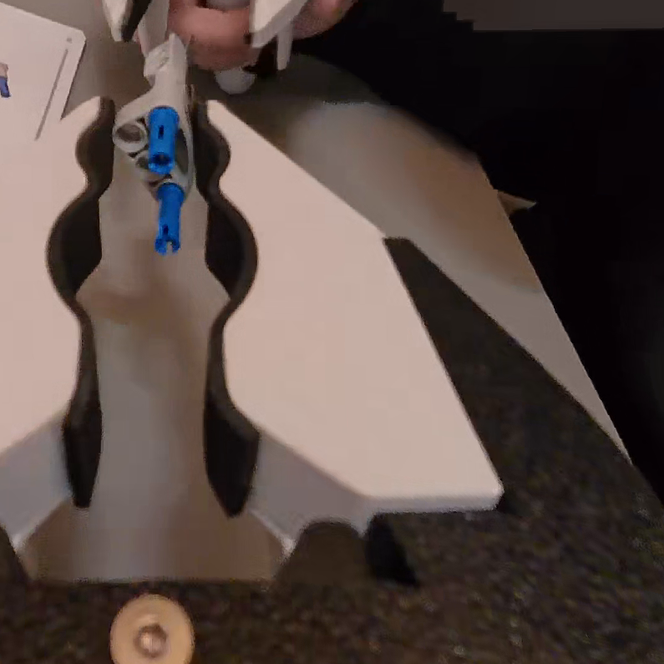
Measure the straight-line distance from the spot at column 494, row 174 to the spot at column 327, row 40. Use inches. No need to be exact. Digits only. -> 5
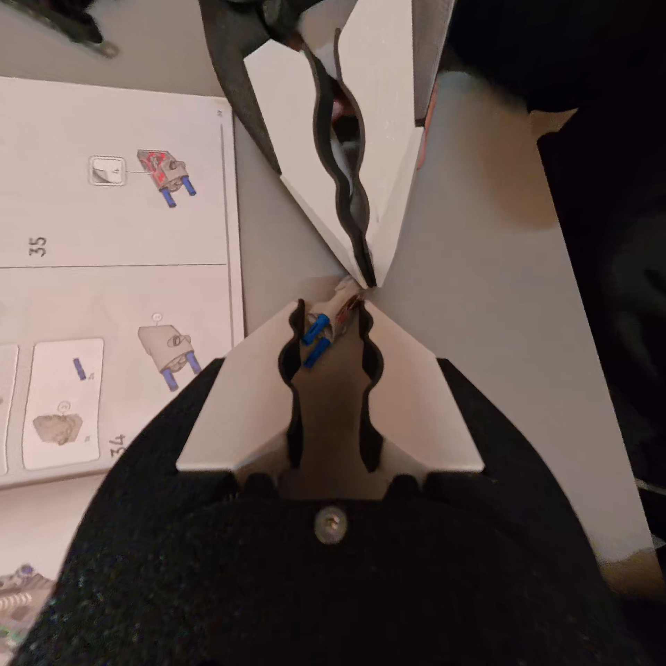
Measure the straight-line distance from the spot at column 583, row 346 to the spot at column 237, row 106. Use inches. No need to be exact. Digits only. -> 10
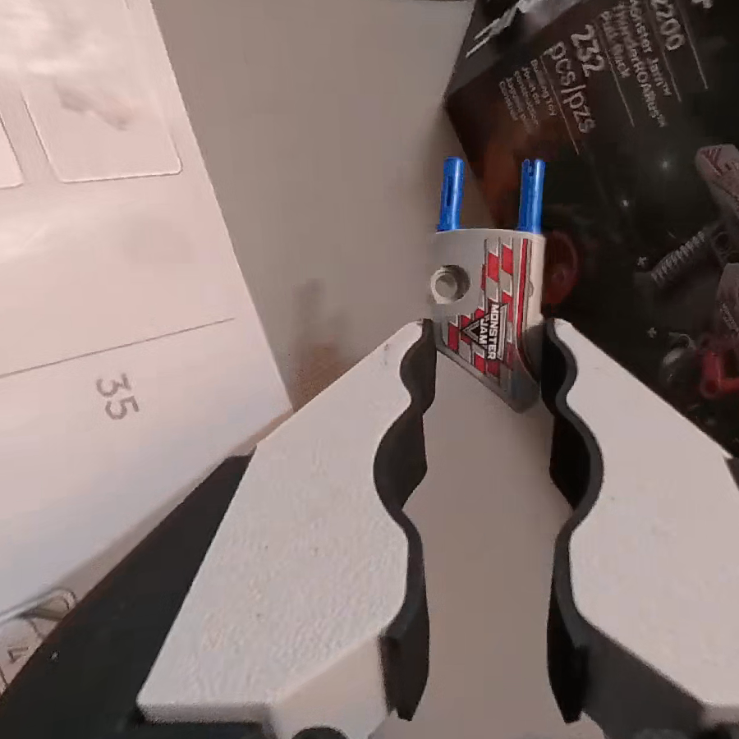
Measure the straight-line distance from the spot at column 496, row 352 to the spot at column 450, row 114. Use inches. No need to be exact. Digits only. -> 5
